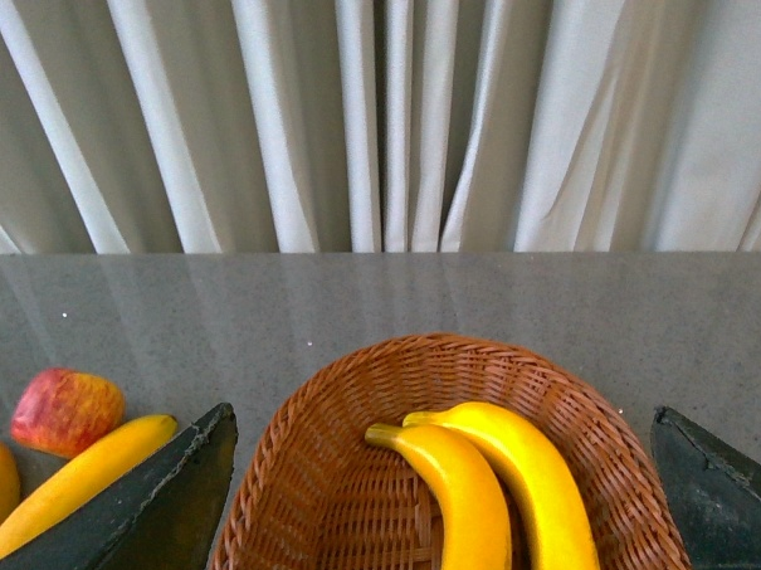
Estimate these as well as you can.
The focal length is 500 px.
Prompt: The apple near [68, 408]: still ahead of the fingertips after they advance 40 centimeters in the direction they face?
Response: no

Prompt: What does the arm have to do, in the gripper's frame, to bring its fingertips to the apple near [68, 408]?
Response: The fingertips will meet the apple near [68, 408] after a gripper-frame move of 249 millimeters to the left, 172 millimeters down and 196 millimeters forward.

